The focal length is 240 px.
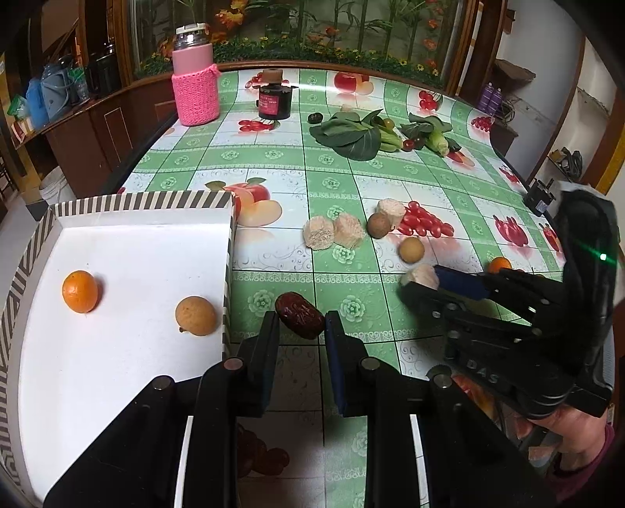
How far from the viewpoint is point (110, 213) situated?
18.1 cm

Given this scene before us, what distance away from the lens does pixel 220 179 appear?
257mm

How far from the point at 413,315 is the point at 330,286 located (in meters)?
0.07

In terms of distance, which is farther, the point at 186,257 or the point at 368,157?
the point at 368,157

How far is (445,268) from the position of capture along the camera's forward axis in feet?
0.58

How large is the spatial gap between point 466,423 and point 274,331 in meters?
0.09

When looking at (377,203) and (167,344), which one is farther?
(377,203)

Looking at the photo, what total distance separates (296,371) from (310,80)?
0.54m

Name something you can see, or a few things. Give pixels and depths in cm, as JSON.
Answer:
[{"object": "dark jar", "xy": [275, 101], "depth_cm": 33.7}, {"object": "dark red date", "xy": [299, 314], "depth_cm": 11.5}, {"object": "tan round fruit", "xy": [196, 315], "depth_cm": 13.8}, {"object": "green tablecloth", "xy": [273, 164], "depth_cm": 28.0}, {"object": "striped white tray", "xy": [132, 203], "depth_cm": 18.0}, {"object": "pink-sleeved flask", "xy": [195, 76], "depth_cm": 27.1}]

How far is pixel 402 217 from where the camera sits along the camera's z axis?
221mm

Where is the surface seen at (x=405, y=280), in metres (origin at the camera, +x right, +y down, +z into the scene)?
(0.085, 0.020, 0.182)

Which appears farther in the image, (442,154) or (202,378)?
(442,154)

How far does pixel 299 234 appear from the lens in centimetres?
21.8

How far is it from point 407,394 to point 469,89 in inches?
72.12

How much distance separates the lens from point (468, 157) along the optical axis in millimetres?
392

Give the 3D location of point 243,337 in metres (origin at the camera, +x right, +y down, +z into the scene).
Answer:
(-0.040, 0.056, 0.158)

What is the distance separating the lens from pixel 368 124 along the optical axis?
340 millimetres

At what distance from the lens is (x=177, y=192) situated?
0.598ft
